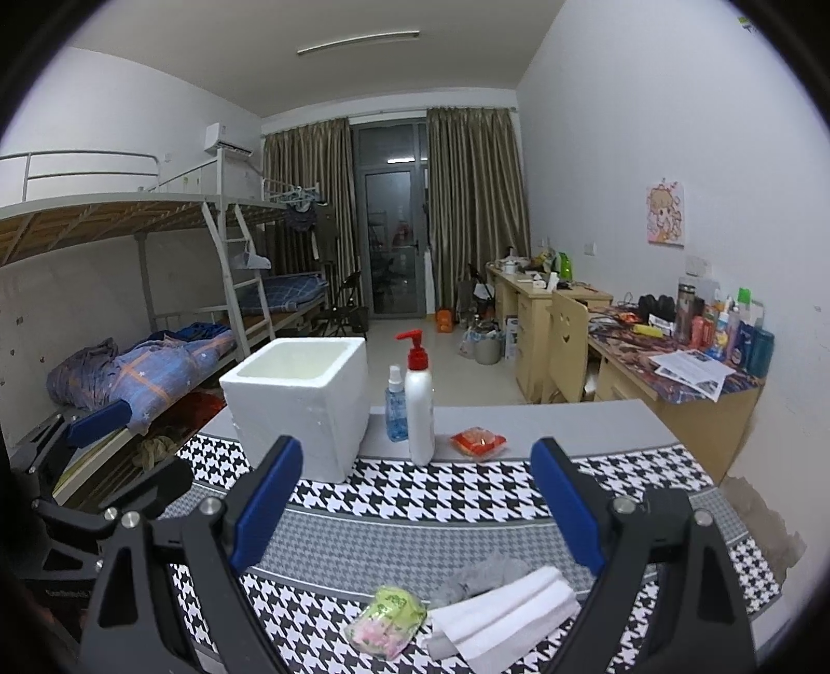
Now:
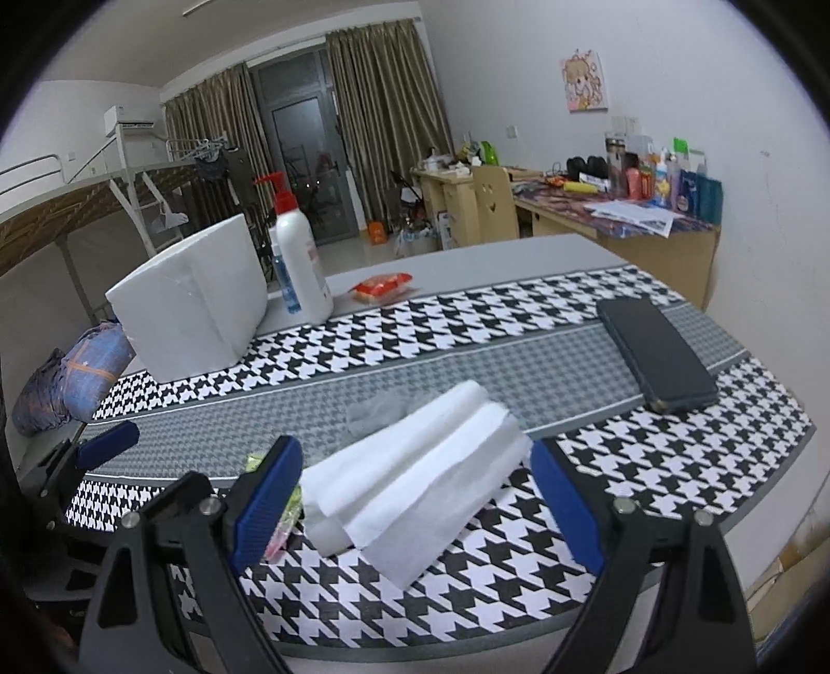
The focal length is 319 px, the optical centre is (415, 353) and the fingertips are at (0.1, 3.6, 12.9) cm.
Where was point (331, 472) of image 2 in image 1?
[456, 615]
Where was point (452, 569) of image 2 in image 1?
[514, 672]
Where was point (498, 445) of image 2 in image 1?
[560, 608]
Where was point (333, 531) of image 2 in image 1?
[446, 646]
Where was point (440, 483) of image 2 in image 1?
[522, 629]
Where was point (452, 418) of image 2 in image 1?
[536, 590]
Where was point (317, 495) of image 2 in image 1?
[445, 628]
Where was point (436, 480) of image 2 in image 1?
[521, 628]
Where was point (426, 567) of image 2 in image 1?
[501, 671]
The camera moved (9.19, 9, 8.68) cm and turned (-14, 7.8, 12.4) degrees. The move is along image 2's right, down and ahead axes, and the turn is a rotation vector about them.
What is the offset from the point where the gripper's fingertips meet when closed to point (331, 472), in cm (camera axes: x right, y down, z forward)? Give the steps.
Match in image 1: (456, 615)
Lens distortion: too large to triangulate
Estimated depth ≈ 16.2 cm
Right of the camera ≈ -4.6 cm
Down from the camera ≈ 6.5 cm
From the fingertips = (right, down, depth) − fingertips = (-4.6, 6.5, 16.2) − (0.1, 3.6, 12.9) = (-4.7, 2.9, 3.3) cm
Would closing now pinch that exact spot? no
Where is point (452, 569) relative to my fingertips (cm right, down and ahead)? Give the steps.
Match in image 1: (514, 672)
Lens distortion: too large to triangulate
Estimated depth ≈ 14.2 cm
Right of the camera ≈ 2.0 cm
Down from the camera ≈ 11.6 cm
From the fingertips = (right, down, depth) − fingertips = (2.0, 11.6, 14.2) − (0.1, 3.6, 12.9) = (1.9, 8.0, 1.3) cm
Would closing now pinch that exact spot? no
